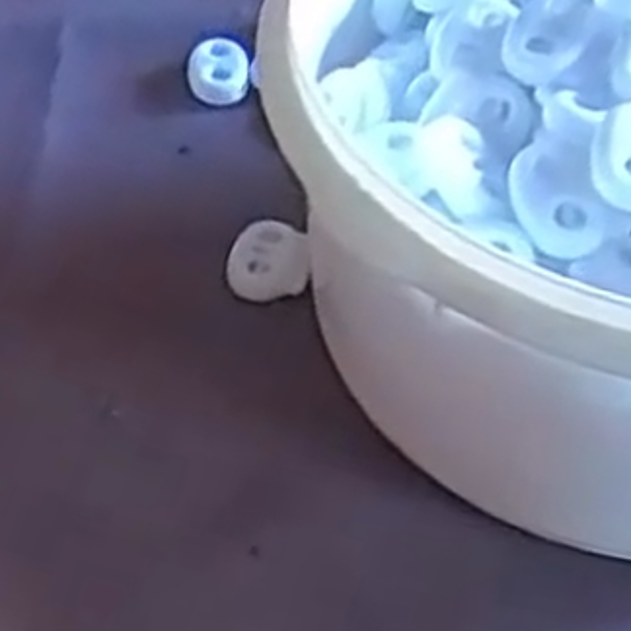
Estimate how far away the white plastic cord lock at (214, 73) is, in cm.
34.8
